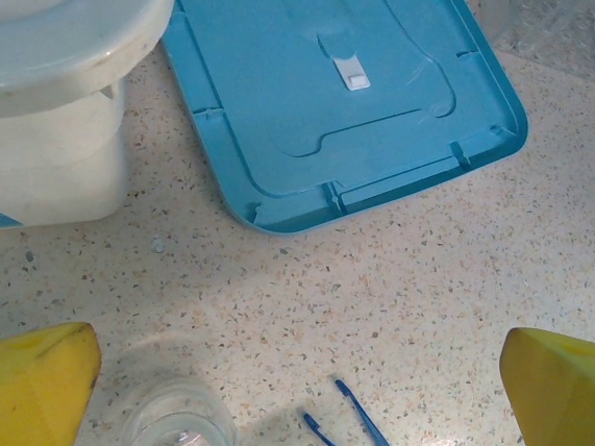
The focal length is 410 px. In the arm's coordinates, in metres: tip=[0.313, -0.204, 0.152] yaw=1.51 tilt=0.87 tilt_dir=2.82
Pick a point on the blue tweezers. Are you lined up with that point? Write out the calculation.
Blue tweezers: pixel (315, 426)
Where the gripper would land, going straight down: (225, 349)
Gap right in the picture ~ 0.048 m
Gap up in the picture ~ -0.038 m
Picture right, in the arm's axes = (cos(yaw), sin(yaw)) = (cos(1.51), sin(1.51)) = (0.061, 0.998)
Picture up, in the arm's axes = (-sin(yaw), cos(yaw)) = (-0.998, 0.061)
Move = gap right * picture right + gap up * picture up = 0.048 * (0.061, 0.998) + (-0.038) * (-0.998, 0.061) = (0.041, 0.046) m
New position = tip + move = (0.313, -0.204) + (0.041, 0.046) = (0.354, -0.158) m
Distance to move = sqrt(0.041**2 + 0.046**2) = 0.062 m
Lined up (within 0.02 m)? 0.062 >= 0.02, so no
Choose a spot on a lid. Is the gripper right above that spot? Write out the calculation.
Lid: pixel (345, 84)
Where the gripper would land, going straight down: (225, 349)
Gap right in the picture ~ 0.072 m
Gap up in the picture ~ 0.177 m
Picture right, in the arm's axes = (cos(yaw), sin(yaw)) = (cos(1.51), sin(1.51)) = (0.061, 0.998)
Picture up, in the arm's axes = (-sin(yaw), cos(yaw)) = (-0.998, 0.061)
Move = gap right * picture right + gap up * picture up = 0.072 * (0.061, 0.998) + 0.177 * (-0.998, 0.061) = (-0.172, 0.083) m
New position = tip + move = (0.313, -0.204) + (-0.172, 0.083) = (0.141, -0.121) m
Distance to move = sqrt((-0.172)**2 + 0.083**2) = 0.191 m
Lined up (within 0.02 m)? 0.191 >= 0.02, so no
